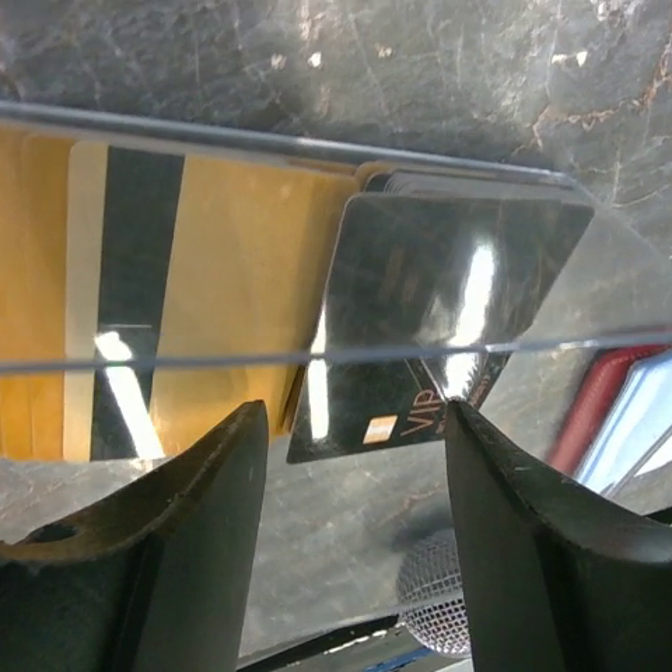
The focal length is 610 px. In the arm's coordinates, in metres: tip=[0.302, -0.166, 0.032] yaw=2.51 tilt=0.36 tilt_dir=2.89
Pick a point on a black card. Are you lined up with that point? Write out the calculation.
Black card: pixel (447, 266)
Where the gripper would land: (338, 374)
Gap right in the picture ≈ 0.029 m
Gap up in the picture ≈ 0.026 m
Picture right, in the arm's axes = (cos(yaw), sin(yaw)) = (cos(2.51), sin(2.51)) = (-0.807, 0.590)
Picture up, in the arm's axes = (-sin(yaw), cos(yaw)) = (-0.590, -0.807)
Move = gap right × picture right + gap up × picture up = 0.029 × (-0.807, 0.590) + 0.026 × (-0.590, -0.807) = (-0.039, -0.004) m
Goal = tip + move = (0.302, -0.166) + (-0.039, -0.004) = (0.263, -0.170) m
Distance to move = √((-0.039)² + (-0.004)²) = 0.039 m
Lined up (within 0.02 m)? 0.039 ≥ 0.02, so no
